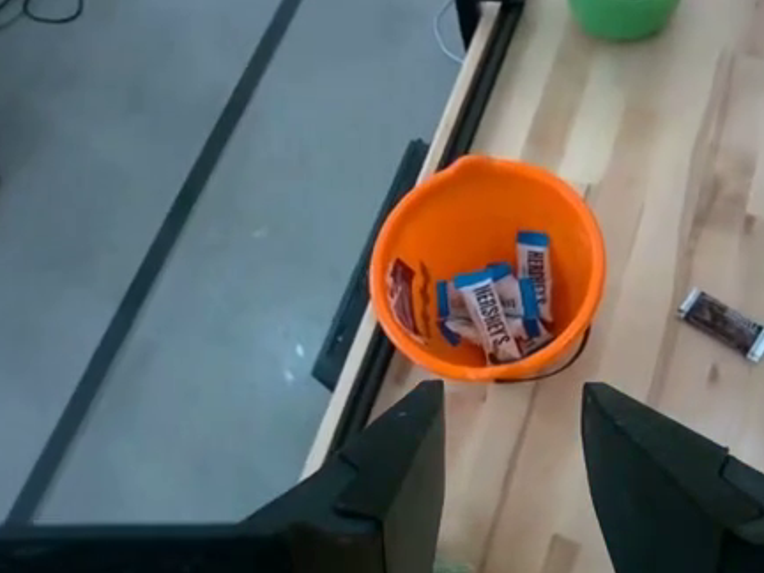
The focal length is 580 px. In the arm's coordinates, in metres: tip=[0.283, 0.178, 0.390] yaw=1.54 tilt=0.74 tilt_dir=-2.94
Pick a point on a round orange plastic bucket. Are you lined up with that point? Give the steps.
Round orange plastic bucket: at (490, 197)
Spot straight below the gripper: (578, 500)
Offset right in the picture ≈ -0.049 m
Offset up in the picture ≈ 0.229 m
Picture right, in the arm's axes = (cos(yaw), sin(yaw)) = (cos(1.54), sin(1.54)) = (0.031, 1.000)
Picture up, in the arm's axes = (-sin(yaw), cos(yaw)) = (-1.000, 0.031)
Move = offset right × picture right + offset up × picture up = -0.049 × (0.031, 1.000) + 0.229 × (-1.000, 0.031) = (-0.231, -0.042) m
Target = tip + move = (0.283, 0.178) + (-0.231, -0.042) = (0.052, 0.136) m
Length of the move = √((-0.231)² + (-0.042)²) = 0.235 m
Lined up (within 0.02 m)? 0.235 ≥ 0.02, so no
